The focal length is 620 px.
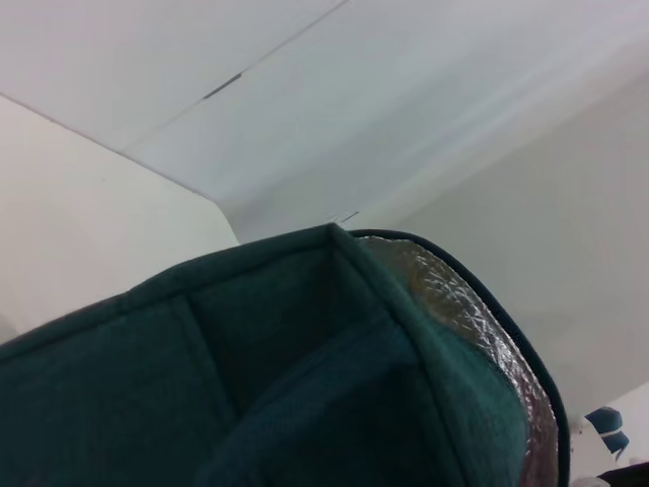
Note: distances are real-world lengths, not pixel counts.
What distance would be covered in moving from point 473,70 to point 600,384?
801mm

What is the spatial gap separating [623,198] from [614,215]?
1.57 inches

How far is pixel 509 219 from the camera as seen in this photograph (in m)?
1.381

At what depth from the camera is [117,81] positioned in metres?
0.507

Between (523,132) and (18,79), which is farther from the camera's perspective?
(523,132)

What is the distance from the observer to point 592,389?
1.320 metres

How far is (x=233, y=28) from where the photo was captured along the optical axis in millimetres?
520

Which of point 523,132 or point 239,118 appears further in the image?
point 523,132

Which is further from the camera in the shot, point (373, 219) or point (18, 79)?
point (373, 219)

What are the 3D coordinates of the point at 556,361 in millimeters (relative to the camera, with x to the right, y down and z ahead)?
(513, 249, 1342)

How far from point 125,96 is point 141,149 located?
0.314 ft

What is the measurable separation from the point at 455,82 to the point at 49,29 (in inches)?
23.18

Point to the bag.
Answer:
[285, 386]

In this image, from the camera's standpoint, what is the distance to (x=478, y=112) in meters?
1.034

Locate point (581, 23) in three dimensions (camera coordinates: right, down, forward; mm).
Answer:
(378, -319, 895)

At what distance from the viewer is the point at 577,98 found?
126.1 centimetres

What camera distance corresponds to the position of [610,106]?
51.95 inches

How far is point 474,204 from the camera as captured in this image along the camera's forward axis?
140.5cm
